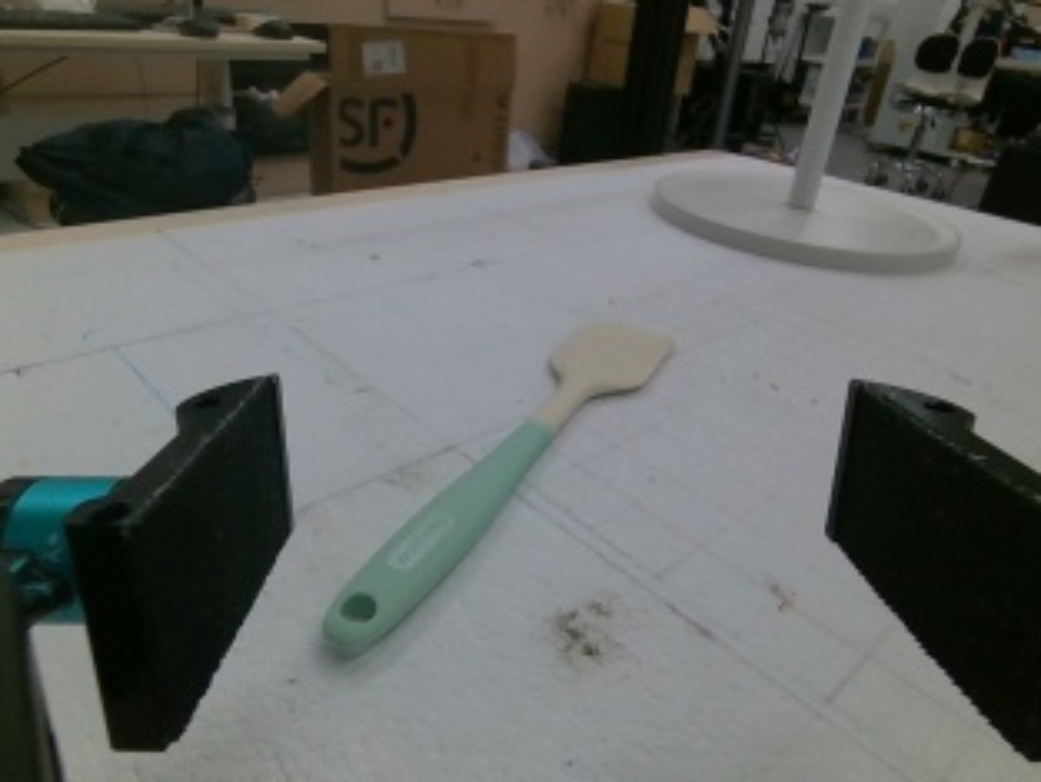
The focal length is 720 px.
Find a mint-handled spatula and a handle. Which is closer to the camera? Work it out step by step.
Mint-handled spatula: at (610, 357), depth ≈ 30.7 cm
Handle: at (427, 547), depth ≈ 19.2 cm
Compare the depths: 19.2 < 30.7
Closer to the camera: handle
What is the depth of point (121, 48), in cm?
131.9
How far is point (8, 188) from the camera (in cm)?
182.4
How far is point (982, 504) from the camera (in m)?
0.074
